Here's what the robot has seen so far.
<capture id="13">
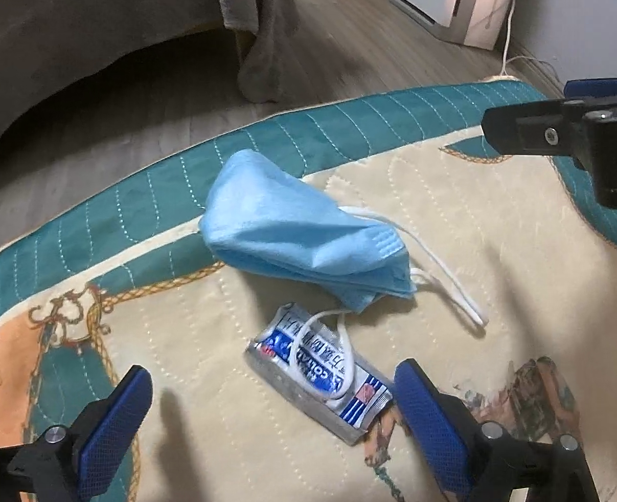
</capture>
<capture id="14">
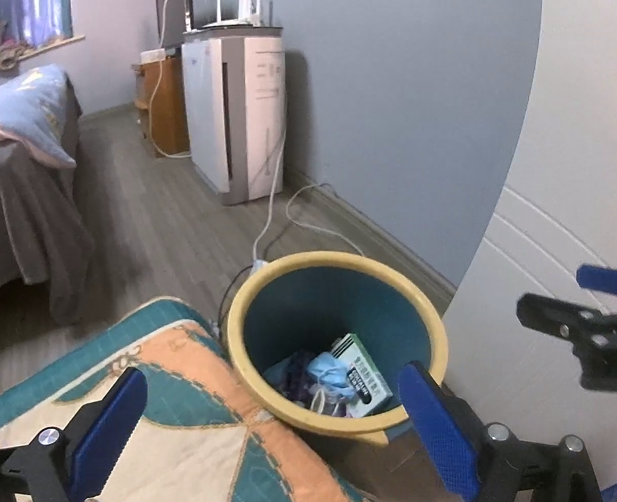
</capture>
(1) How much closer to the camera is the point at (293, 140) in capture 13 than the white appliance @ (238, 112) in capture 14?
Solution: 70 cm.
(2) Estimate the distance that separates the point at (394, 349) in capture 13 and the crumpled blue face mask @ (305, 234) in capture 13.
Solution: About 6 cm.
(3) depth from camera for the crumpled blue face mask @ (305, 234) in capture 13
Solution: About 10 cm.
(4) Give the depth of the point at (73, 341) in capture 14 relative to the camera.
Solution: About 55 cm.
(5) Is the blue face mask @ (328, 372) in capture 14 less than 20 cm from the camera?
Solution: No.
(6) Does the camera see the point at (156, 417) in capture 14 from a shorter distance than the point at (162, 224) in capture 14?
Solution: Yes.
